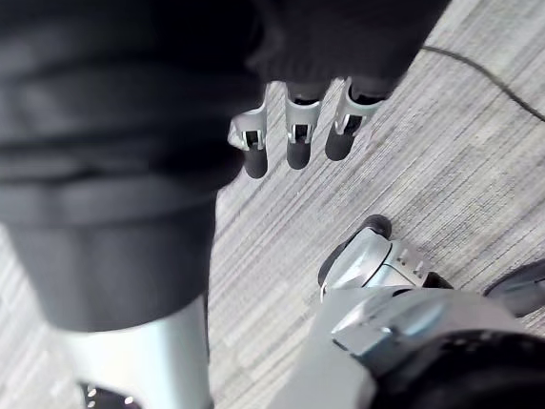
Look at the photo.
Question: How do point (339,335) and point (376,205) compare, which is closer to the camera?
Answer: point (339,335)

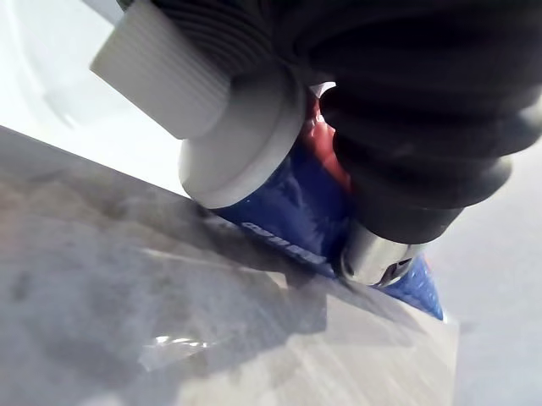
Question: How do point (505,104) and point (399,277) compare, which is closer to the camera?
Answer: point (505,104)

